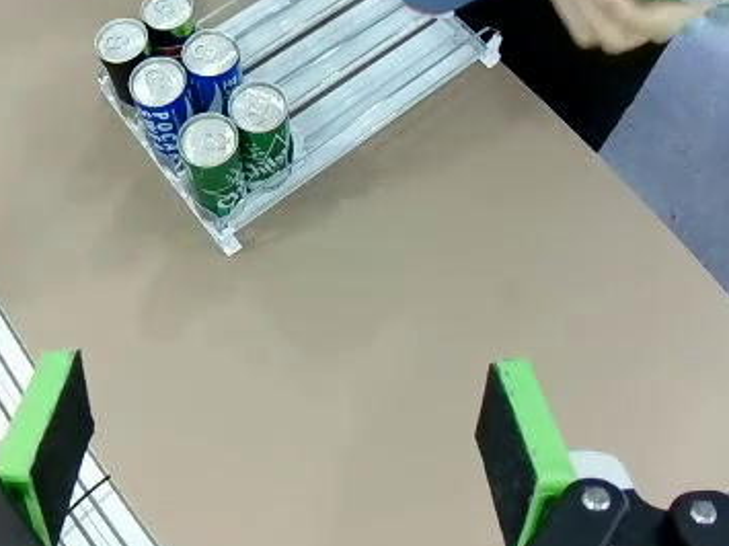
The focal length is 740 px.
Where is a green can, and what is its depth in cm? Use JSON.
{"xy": [212, 144], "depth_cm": 61.8}
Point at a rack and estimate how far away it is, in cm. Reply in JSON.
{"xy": [321, 31], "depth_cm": 82.6}
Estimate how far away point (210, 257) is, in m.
0.723
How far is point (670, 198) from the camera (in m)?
1.673
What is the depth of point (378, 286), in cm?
70.3
